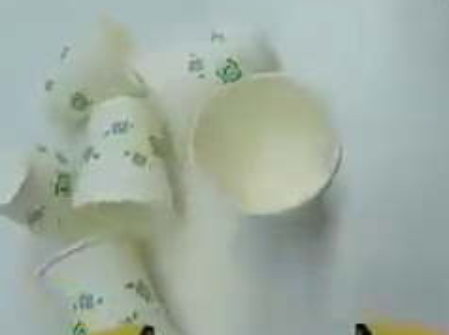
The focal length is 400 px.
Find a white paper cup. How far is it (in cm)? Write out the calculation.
Location: (265, 142)
Endpoints: (218, 92), (319, 193)
Size in pixels = √((319 − 218)² + (193 − 92)²) = 143 px
Real size ≈ 7.2 cm
Distance = focal length × real size / size in pixels = 400 × 7.2 / 143 = 20.1 cm
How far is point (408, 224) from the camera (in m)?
0.246
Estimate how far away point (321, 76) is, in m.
0.301
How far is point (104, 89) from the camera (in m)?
0.280
